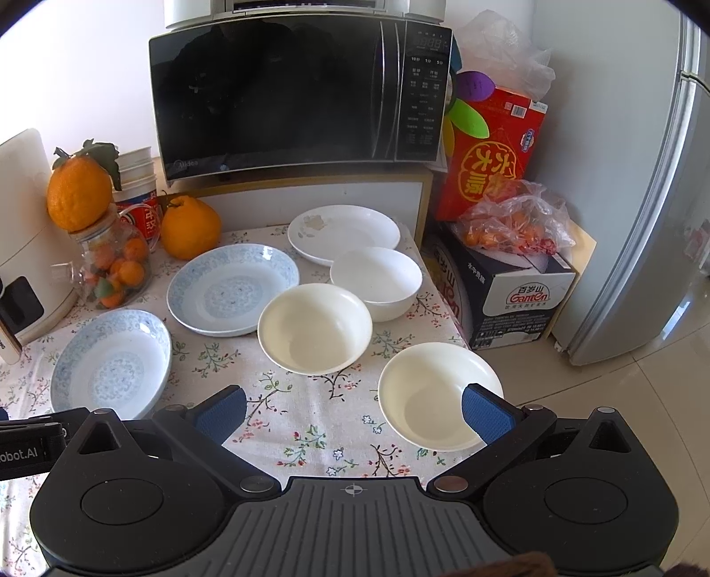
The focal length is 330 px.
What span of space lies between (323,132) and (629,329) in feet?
2.778

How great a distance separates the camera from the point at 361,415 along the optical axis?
1.008 ft

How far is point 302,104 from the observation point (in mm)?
412

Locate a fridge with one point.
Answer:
(643, 187)

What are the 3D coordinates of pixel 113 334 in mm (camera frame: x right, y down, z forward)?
(-315, 35, 348)

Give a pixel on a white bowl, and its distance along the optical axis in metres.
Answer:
[377,279], 0.444 metres

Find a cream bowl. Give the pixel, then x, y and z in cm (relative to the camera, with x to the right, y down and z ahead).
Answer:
[315,328], at (-4.6, 2.4, 37.5)

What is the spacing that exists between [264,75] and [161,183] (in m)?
0.281

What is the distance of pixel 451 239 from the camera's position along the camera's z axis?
740 mm

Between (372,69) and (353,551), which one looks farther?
(372,69)

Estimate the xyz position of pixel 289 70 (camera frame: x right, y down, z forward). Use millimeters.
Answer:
(-92, -333, 372)

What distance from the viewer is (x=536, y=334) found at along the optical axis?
2.564 feet

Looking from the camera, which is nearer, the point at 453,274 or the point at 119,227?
the point at 119,227

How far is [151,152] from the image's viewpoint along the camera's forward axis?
1.376 feet

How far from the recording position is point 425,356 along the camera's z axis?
1.048 ft

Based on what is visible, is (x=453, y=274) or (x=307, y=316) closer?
(x=307, y=316)

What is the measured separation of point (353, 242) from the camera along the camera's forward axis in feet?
1.727

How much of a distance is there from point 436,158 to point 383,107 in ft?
0.418

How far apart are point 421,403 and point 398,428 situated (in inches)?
1.88

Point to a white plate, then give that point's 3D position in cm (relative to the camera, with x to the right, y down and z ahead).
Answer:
(344, 233), at (-1.9, -12.4, 54.4)

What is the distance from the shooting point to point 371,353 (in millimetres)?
363
